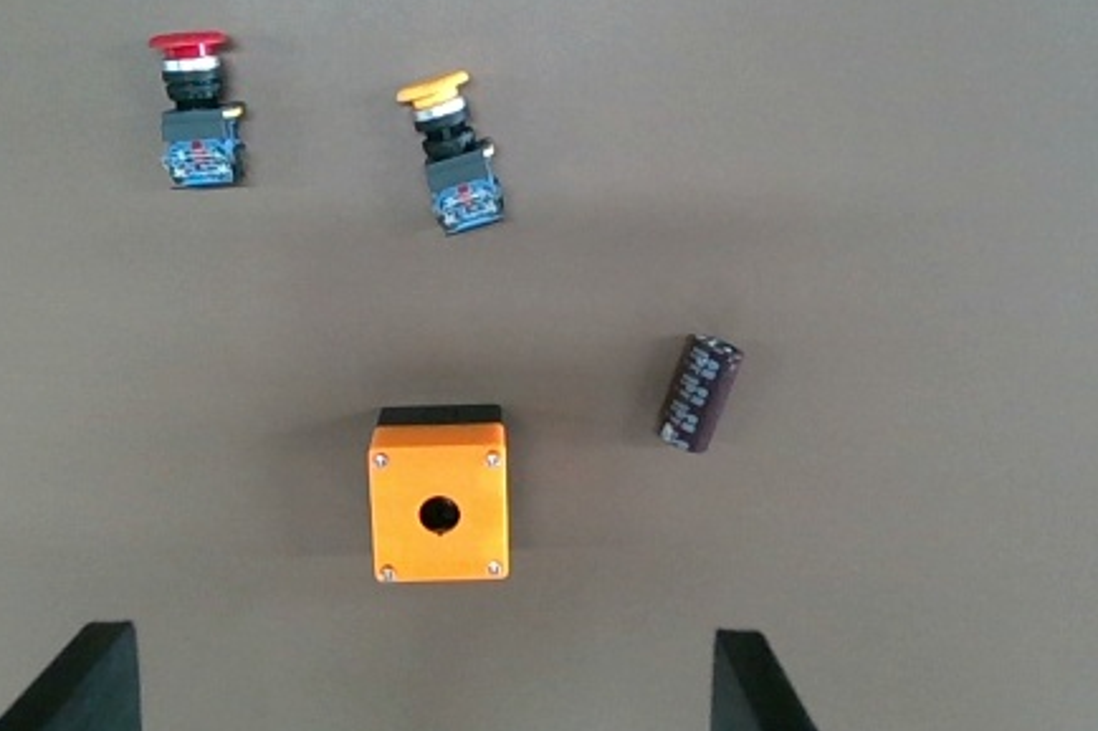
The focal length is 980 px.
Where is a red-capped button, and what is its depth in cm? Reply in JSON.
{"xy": [175, 46], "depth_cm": 49.3}
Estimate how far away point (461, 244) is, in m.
0.547
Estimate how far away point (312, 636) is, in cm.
60.7
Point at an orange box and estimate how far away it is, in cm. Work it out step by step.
Location: (438, 507)
Opposite edges: (437, 405), (437, 580)
Size in the image = 580 - 405 = 175 px
Real size ~ 9.6 cm
Depth = focal length * real size / size in the image = 980 * 9.6 / 175 = 53.8 cm
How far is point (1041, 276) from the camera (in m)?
0.561
